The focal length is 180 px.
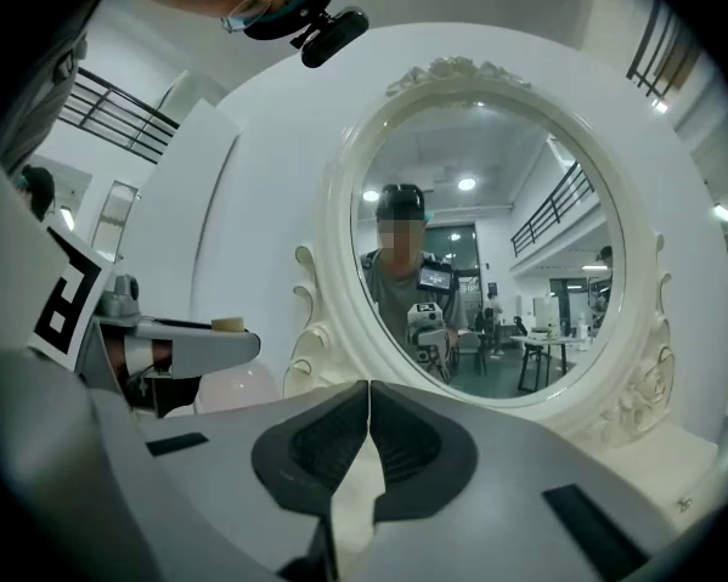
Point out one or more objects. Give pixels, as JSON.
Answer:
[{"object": "bottle", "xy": [232, 388]}]

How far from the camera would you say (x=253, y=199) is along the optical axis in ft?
1.434

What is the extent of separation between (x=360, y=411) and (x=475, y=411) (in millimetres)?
61

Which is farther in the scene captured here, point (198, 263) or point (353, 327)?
point (198, 263)

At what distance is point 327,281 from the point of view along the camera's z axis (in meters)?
0.248

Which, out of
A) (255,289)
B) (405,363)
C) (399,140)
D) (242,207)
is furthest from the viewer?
(242,207)

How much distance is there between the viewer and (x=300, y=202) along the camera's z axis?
360 mm

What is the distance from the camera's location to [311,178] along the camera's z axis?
35.9 cm

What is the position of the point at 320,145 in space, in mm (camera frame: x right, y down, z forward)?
(-106, -350, 367)

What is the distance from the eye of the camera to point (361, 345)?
221 mm

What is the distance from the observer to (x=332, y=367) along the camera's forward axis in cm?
24.9

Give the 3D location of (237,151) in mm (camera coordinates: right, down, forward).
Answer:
(-526, -578, 564)

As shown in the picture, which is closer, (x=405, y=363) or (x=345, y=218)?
(x=405, y=363)

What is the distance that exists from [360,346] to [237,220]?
511 millimetres

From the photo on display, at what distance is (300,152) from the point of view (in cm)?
39.0

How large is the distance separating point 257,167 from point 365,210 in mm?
460

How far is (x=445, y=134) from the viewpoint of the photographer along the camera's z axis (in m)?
0.280

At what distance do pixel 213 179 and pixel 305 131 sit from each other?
1.586ft
